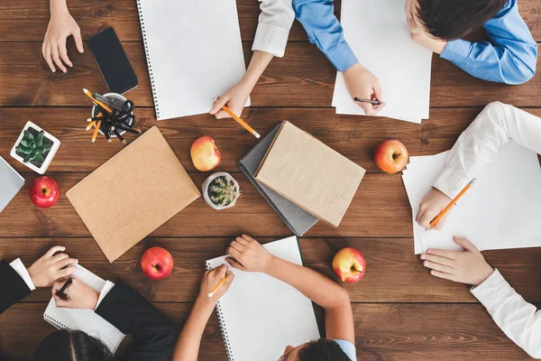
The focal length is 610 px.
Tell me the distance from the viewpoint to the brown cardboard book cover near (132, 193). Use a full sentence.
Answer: From the lens, the brown cardboard book cover near (132, 193) is about 130 centimeters away.
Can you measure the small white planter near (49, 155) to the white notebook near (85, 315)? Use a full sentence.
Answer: A string stretched from the small white planter near (49, 155) to the white notebook near (85, 315) would measure 35 centimeters.
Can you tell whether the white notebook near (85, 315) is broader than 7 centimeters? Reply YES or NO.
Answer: YES
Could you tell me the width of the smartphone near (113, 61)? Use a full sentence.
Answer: The width of the smartphone near (113, 61) is 6 centimeters.
